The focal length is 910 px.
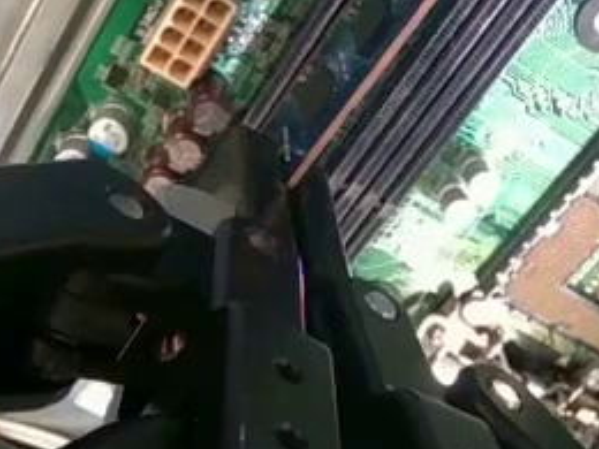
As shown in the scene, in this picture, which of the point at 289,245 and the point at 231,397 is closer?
the point at 231,397

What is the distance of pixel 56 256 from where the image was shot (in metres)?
0.10

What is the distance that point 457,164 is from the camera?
0.19 metres

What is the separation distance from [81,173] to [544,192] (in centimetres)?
11.1

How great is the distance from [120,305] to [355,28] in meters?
0.08

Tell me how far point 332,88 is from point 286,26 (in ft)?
0.05

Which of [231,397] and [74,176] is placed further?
[74,176]

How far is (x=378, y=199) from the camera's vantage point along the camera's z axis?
0.601 ft

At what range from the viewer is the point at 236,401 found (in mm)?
84

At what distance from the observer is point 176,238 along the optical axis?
118 mm

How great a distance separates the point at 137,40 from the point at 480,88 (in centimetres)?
6.5

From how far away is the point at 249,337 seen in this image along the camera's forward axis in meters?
0.10

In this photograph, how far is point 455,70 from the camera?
0.565 feet

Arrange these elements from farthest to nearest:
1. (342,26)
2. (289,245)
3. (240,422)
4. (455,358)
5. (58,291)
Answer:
(455,358)
(342,26)
(289,245)
(58,291)
(240,422)

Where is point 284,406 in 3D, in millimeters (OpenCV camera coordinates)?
(-2, 17, 87)

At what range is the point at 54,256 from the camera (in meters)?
0.10

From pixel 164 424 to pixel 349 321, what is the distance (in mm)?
37

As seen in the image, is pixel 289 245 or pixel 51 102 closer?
pixel 289 245

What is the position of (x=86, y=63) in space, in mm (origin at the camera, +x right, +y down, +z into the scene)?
(-41, -31, 171)

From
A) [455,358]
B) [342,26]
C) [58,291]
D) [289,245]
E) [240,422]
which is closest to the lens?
[240,422]

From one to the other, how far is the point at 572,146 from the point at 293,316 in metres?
0.10

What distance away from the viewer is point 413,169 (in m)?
0.18

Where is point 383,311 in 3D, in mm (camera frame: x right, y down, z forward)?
(11, 12, 125)
